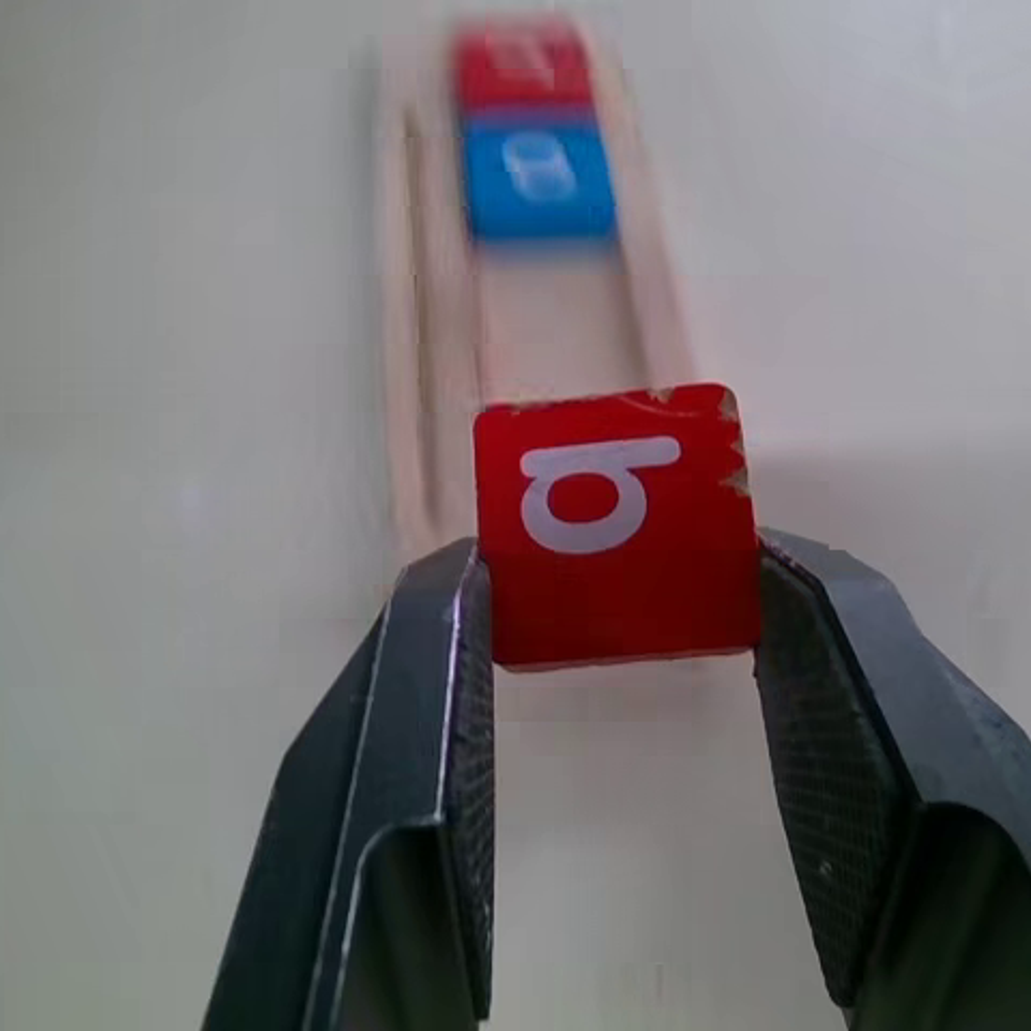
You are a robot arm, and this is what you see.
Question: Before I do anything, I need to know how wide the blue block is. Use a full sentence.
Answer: The breadth of the blue block is about 29 millimetres.

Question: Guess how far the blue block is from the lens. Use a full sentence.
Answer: The range from the camera to the blue block is 173 millimetres.

